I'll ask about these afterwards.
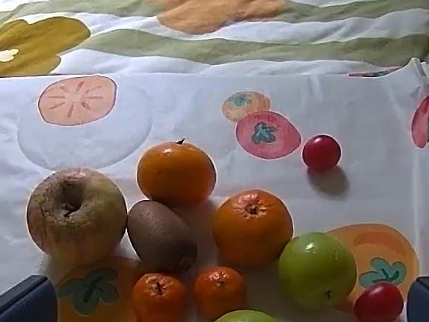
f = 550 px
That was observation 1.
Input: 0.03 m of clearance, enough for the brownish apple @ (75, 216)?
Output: nope
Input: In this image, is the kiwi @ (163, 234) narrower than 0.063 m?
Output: yep
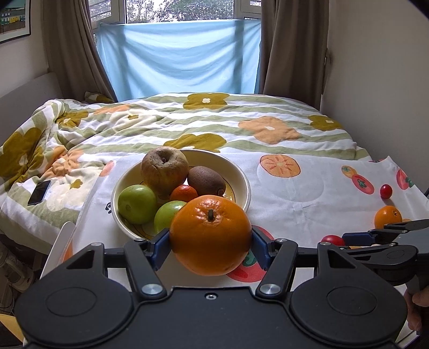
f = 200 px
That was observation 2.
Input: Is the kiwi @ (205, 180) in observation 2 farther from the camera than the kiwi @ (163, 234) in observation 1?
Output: nope
